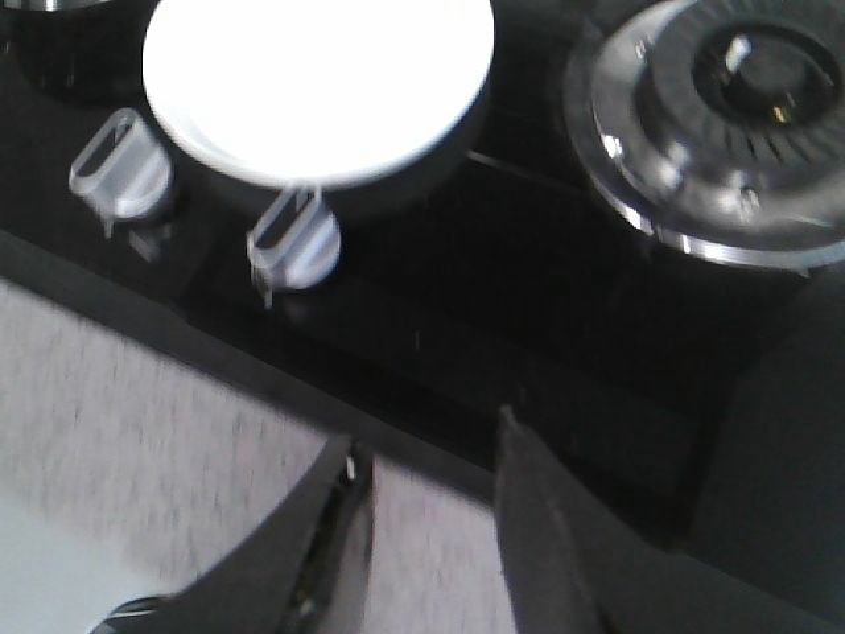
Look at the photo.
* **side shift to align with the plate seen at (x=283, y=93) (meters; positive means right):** -0.079
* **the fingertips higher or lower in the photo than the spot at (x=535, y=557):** higher
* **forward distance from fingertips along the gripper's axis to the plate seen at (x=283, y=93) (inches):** 10.9
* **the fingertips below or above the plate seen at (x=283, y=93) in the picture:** below
